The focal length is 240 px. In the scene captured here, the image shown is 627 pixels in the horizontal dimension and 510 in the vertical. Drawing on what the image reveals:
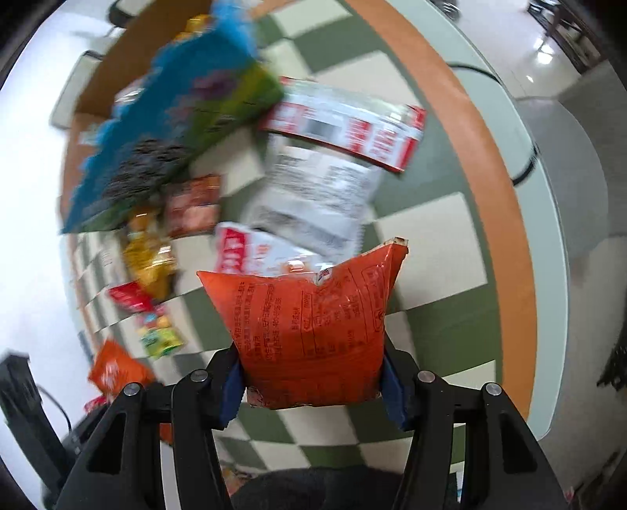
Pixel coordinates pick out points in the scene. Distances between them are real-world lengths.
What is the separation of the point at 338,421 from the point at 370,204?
0.699 ft

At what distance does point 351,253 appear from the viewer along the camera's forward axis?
18.5cm

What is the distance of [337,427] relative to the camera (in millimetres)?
216

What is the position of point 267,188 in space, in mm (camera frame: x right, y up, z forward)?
(-40, 70, 206)

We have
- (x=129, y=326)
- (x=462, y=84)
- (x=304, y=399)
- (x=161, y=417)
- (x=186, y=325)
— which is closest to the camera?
(x=161, y=417)

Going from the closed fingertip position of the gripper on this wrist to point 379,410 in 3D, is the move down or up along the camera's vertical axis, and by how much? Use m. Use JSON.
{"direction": "down", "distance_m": 0.103}

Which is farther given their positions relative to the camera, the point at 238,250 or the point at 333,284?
the point at 238,250

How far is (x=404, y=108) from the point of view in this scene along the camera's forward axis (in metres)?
0.15

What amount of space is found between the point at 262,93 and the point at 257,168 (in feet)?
0.24

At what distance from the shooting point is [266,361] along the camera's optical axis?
0.09m

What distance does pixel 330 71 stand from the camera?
170mm

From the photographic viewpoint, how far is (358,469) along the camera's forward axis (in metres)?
0.21

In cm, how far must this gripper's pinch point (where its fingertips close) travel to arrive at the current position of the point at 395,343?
9.2

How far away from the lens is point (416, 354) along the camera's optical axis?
0.18 metres

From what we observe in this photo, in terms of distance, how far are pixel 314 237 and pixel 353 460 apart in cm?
25.9

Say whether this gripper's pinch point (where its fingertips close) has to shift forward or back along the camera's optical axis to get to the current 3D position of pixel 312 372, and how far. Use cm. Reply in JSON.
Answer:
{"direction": "back", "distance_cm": 4.2}

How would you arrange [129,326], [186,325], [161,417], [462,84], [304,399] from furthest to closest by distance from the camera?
[129,326] → [186,325] → [462,84] → [304,399] → [161,417]

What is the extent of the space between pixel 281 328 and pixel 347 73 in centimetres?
21.7

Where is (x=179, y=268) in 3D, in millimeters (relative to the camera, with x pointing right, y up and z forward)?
(-161, -3, 261)

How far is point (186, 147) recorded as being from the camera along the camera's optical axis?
0.20 metres

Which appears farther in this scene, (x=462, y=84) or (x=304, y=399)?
(x=462, y=84)

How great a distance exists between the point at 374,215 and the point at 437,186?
0.06 metres

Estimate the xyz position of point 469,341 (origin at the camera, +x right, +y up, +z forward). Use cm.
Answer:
(13.0, -6.2, 16.3)

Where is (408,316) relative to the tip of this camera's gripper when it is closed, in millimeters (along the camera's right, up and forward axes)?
(75, -3, 50)

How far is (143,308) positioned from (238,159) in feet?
0.73

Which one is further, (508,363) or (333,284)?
(508,363)

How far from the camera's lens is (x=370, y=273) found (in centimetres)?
8.5
